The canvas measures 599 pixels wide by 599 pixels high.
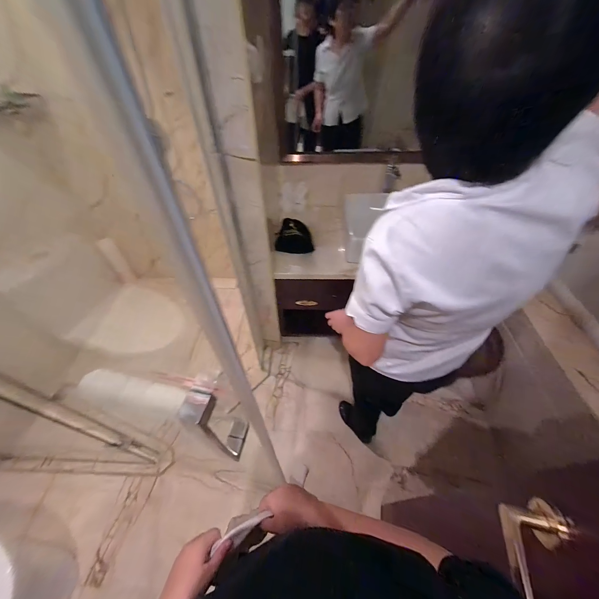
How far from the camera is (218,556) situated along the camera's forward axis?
41.3 centimetres

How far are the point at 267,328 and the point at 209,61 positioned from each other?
1.187 m

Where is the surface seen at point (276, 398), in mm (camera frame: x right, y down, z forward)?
(-136, 581, 1519)

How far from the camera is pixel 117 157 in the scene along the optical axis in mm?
1683

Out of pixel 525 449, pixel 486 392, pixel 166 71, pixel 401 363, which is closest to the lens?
pixel 401 363

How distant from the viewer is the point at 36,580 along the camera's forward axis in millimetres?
1120

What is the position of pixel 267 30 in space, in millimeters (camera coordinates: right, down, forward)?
(-129, -1073, 1032)

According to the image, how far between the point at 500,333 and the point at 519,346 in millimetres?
101

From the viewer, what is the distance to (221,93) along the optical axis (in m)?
0.702

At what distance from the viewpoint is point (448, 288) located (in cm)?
41.0

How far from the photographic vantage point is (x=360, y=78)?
2012 mm

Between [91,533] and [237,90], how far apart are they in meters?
1.905

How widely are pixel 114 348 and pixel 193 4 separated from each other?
2224mm

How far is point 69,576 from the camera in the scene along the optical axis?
1119mm

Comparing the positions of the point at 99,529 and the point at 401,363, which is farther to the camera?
the point at 99,529

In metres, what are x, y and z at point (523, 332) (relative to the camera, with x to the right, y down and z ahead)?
(1.051, 0.155, 1.213)

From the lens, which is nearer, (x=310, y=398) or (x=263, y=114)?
(x=263, y=114)

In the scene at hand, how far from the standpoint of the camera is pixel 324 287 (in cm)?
143.6

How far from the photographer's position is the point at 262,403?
1525mm

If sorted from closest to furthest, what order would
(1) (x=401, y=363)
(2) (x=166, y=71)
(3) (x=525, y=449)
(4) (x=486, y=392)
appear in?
(1) (x=401, y=363) < (2) (x=166, y=71) < (3) (x=525, y=449) < (4) (x=486, y=392)

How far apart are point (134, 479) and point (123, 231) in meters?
1.610

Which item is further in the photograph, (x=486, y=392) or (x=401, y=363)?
(x=486, y=392)

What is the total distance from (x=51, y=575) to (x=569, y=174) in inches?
84.44
